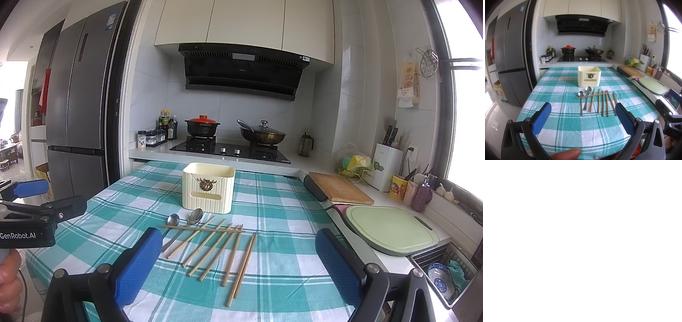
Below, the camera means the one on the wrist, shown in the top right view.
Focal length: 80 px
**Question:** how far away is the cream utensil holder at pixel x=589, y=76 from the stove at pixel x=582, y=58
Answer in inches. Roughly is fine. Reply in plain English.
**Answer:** The real-world distance between the stove at pixel x=582, y=58 and the cream utensil holder at pixel x=589, y=76 is approximately 28 inches.

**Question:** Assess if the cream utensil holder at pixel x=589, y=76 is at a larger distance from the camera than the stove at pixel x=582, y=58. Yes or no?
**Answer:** No.

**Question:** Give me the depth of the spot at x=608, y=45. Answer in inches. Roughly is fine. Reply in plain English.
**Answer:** As far as I can tell, the spot at x=608, y=45 is 56 inches from the camera.

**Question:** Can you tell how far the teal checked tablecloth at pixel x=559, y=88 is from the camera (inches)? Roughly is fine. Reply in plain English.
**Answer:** Looking through the camera, the teal checked tablecloth at pixel x=559, y=88 is about 21 inches away.

